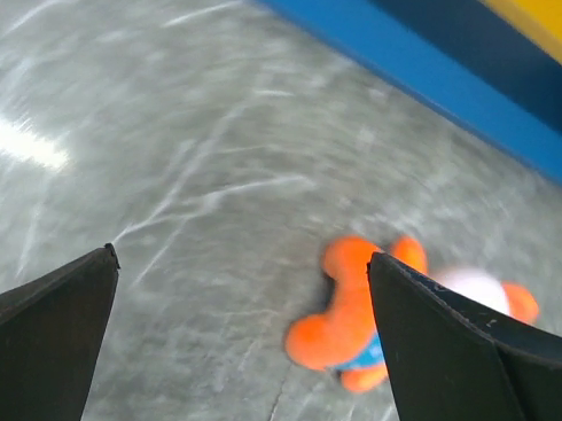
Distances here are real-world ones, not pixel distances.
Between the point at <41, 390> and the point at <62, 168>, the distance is twenty-two centimetres.
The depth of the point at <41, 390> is ten centimetres.
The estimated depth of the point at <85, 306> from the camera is twelve centimetres.
